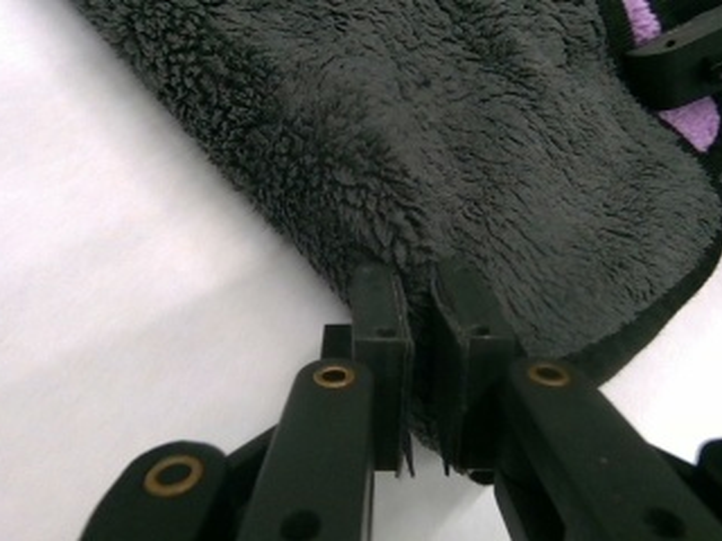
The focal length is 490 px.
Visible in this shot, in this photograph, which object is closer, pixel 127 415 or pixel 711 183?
pixel 127 415

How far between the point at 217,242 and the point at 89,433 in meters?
0.050

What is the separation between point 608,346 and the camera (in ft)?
0.372

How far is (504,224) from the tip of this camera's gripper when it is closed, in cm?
3.1

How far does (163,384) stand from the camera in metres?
0.107

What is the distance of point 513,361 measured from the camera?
0.233 feet

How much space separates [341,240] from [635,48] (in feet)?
0.416

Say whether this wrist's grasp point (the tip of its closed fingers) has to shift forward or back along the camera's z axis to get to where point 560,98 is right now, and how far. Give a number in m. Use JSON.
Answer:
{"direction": "forward", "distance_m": 0.027}

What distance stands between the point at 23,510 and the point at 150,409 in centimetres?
2.8

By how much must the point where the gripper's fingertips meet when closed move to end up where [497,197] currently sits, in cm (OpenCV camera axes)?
(2.4, -2.5, 0.5)

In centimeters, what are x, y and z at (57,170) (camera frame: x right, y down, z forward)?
(-7.3, -2.4, 11.8)

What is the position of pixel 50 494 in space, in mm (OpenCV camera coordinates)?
(-61, 44, 95)

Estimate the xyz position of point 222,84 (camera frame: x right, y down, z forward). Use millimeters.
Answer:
(-30, -40, 104)

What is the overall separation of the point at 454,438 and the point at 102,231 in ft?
0.303

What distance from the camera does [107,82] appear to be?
0.129 metres

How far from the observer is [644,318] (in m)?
0.121

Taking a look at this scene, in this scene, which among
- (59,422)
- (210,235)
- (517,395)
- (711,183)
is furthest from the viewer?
(711,183)

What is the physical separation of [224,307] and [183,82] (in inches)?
2.02

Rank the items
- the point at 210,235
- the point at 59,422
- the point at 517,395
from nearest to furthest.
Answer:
the point at 517,395 < the point at 59,422 < the point at 210,235

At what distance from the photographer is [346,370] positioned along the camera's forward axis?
0.070 m

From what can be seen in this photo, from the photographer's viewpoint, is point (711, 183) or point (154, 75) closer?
point (154, 75)

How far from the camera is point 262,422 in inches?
4.32

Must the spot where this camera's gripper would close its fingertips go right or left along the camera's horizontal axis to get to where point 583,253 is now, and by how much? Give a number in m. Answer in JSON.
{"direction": "right", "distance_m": 0.046}

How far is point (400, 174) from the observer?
105mm

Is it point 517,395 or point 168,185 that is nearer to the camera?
point 517,395

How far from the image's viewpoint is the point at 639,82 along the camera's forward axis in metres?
0.153

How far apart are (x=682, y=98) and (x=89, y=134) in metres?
0.169
